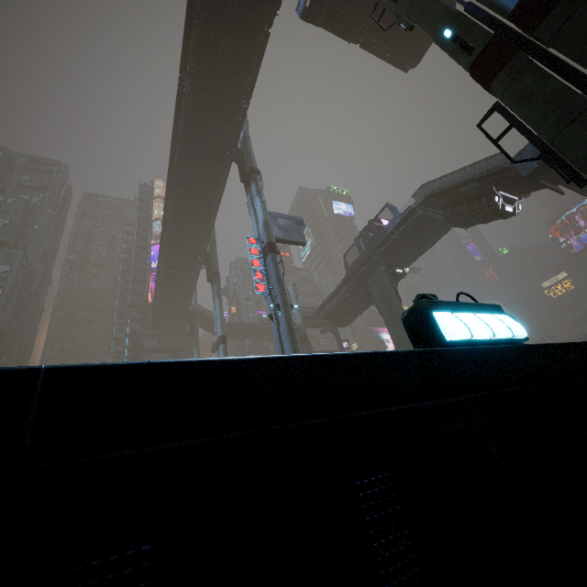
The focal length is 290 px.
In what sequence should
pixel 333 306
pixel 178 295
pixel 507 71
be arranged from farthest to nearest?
1. pixel 178 295
2. pixel 333 306
3. pixel 507 71

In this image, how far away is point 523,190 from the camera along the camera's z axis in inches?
829

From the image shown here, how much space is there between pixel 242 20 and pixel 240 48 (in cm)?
160

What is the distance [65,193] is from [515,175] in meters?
91.3

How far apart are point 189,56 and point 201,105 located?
3.35 meters

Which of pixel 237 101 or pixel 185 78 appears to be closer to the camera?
pixel 185 78

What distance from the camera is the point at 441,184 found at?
2280cm

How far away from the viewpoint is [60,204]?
221ft

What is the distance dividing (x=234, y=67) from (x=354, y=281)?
21.8 m

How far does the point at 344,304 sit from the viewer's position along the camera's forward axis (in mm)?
34562

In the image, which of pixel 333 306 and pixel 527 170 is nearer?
pixel 527 170

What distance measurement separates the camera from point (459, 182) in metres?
20.9

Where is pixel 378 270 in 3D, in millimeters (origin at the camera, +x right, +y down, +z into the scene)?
(7529, -2076, 26047)

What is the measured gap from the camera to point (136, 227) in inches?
2475

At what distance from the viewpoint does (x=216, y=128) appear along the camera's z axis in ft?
87.7

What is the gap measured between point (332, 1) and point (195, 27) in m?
9.92

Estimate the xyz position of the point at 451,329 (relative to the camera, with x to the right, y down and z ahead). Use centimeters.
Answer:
(117, 27, 218)

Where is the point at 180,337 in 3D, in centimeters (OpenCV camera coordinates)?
(-2220, 854, 5753)

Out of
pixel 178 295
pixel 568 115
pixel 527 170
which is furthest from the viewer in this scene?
pixel 178 295

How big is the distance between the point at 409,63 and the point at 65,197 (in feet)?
267

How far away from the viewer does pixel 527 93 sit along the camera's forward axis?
7055mm

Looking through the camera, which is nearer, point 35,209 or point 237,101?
point 237,101

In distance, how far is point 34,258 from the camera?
183 ft
